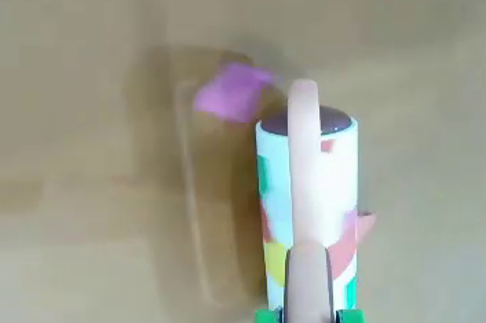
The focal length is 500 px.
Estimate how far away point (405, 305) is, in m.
0.38
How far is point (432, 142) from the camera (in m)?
0.34
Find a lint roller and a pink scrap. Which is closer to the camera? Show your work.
Lint roller: at (309, 193), depth ≈ 16.8 cm
Pink scrap: at (233, 92), depth ≈ 21.4 cm
Compare the depths: 16.8 < 21.4
Closer: lint roller
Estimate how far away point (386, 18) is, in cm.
26.9
